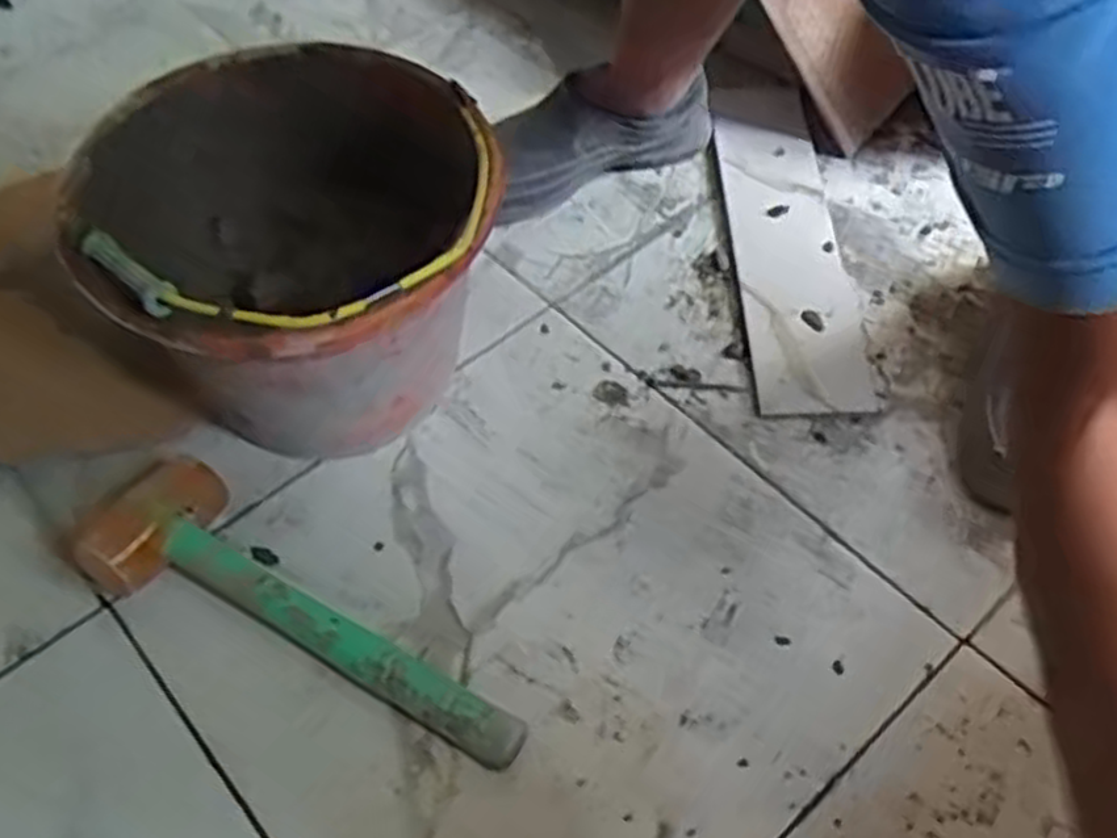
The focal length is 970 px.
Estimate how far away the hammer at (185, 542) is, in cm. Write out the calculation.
Opposite edges: (81, 521), (525, 724)
Actual span across the view ≈ 31.5 cm
Span in the image = √((525 - 81)² + (724 - 521)²) = 488 px
Distance = focal length × actual span / span in the image = 970 × 31.5 / 488 = 62.6 cm
